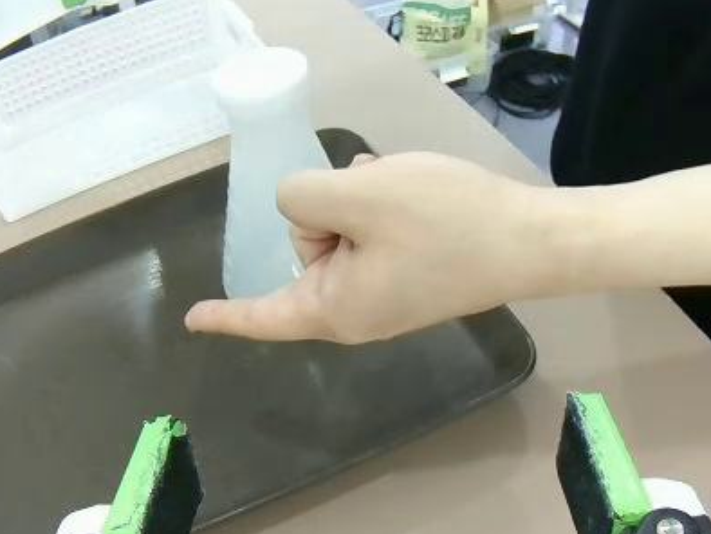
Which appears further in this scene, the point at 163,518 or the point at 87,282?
the point at 87,282

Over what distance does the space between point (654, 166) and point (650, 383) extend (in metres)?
0.160

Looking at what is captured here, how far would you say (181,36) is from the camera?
0.692 m

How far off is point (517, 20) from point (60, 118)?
1.901 metres

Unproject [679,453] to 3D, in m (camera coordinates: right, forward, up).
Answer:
(0.192, 0.346, -0.111)

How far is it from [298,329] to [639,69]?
309 mm

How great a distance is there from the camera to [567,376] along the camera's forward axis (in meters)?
0.392

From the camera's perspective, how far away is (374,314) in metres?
0.264

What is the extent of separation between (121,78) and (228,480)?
50.8 cm

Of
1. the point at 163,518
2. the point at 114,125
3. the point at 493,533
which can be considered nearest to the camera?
the point at 163,518

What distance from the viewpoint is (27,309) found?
0.464 m

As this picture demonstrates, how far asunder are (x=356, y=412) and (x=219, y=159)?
0.936 ft

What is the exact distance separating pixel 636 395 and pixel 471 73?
6.242 ft

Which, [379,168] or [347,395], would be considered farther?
[347,395]

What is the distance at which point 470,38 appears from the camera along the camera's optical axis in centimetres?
201.9

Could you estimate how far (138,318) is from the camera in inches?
17.70

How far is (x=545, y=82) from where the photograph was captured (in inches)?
84.41

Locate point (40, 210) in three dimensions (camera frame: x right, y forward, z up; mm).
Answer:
(-287, 550, 52)

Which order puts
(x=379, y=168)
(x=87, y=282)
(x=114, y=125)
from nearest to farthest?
(x=379, y=168) → (x=87, y=282) → (x=114, y=125)

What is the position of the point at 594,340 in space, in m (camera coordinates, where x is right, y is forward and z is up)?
(0.156, 0.408, -0.048)

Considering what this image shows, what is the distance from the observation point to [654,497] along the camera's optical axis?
9.9 cm

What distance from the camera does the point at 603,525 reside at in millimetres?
99

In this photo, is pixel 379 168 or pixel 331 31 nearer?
pixel 379 168
